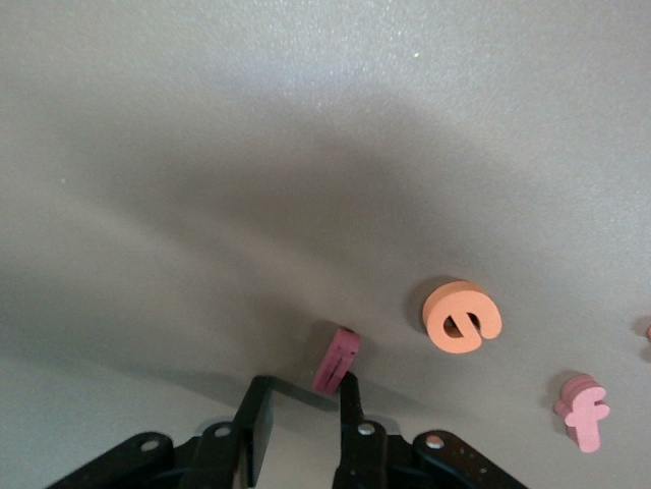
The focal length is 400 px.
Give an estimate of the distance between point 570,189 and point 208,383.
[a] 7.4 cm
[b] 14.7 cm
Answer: [b]
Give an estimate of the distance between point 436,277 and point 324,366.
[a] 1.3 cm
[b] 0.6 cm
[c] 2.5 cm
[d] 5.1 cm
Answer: [d]
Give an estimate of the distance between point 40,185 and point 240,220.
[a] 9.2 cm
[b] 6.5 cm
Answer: [b]
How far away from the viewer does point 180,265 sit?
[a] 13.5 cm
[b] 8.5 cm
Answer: [a]
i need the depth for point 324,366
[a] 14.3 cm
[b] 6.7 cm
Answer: [a]
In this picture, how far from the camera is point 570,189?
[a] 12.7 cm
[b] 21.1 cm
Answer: [a]
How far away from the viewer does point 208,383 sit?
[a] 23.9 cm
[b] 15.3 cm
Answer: [b]
